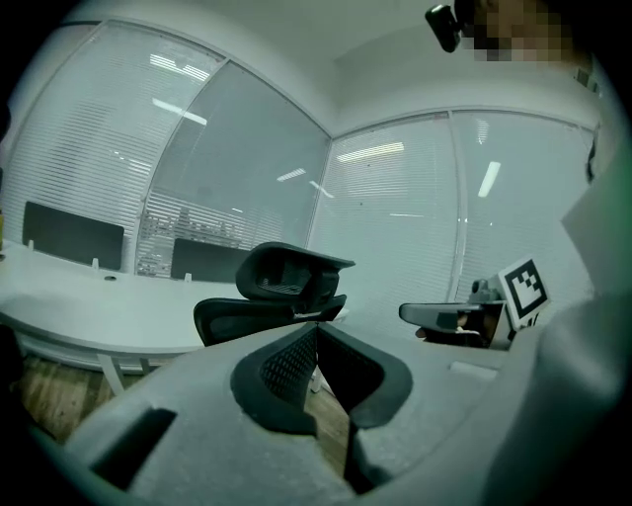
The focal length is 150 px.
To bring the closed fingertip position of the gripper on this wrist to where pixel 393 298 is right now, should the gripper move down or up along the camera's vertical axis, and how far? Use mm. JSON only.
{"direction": "down", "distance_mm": 255}

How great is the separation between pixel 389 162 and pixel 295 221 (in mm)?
922

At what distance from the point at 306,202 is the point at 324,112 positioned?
109.0 centimetres

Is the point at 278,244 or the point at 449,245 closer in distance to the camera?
the point at 278,244

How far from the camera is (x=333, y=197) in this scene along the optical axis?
1310mm

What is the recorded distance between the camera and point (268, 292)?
339mm

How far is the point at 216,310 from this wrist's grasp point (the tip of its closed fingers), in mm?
284

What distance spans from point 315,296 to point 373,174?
1.120 m

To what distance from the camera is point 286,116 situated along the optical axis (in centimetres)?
103.0

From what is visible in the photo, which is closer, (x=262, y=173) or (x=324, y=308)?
(x=324, y=308)

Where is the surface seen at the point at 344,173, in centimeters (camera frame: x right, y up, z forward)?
(24.9, 70.4, 127.3)

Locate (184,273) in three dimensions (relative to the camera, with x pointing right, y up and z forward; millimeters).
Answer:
(-801, -142, 718)

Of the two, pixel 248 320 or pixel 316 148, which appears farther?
pixel 316 148

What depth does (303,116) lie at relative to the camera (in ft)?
3.768

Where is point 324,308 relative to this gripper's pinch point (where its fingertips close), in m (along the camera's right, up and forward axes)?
(0.012, -0.111, 0.286)

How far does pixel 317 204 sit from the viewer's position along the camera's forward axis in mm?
1427

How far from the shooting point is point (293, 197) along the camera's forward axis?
4.085 feet

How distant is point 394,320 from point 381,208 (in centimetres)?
76.4

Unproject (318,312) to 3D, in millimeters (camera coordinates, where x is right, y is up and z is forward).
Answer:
(4, -176, 396)

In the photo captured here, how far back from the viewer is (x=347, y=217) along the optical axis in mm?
1177

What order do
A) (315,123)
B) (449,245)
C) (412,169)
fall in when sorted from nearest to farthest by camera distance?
(449,245), (412,169), (315,123)

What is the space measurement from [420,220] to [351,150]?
94.9cm

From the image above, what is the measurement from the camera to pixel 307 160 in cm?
128.4

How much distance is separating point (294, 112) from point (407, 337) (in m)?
1.976

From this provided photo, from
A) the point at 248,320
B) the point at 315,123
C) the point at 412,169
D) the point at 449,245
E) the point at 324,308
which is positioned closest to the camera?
the point at 248,320

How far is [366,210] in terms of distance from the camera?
3.514ft

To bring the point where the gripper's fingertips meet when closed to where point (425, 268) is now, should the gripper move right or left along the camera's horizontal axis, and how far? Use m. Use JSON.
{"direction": "right", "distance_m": 0.626}
